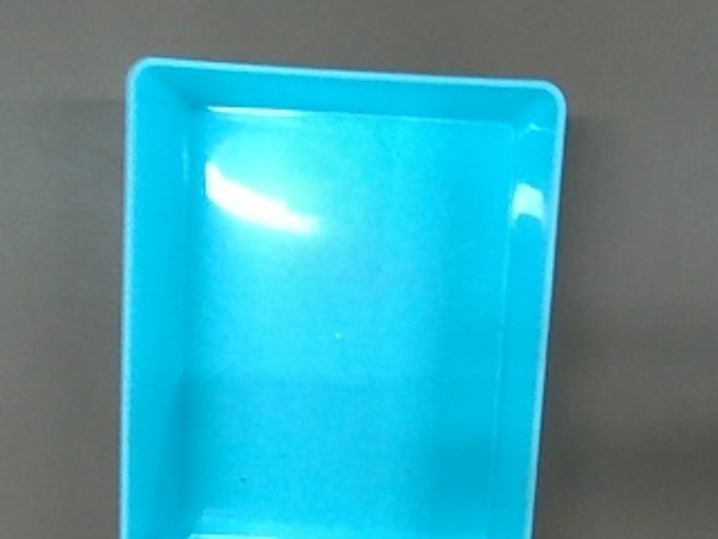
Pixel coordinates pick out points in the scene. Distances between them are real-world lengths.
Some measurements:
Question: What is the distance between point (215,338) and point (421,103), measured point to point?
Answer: 8.2in

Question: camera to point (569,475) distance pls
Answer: 23.4in

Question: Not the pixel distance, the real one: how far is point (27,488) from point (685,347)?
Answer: 18.4in

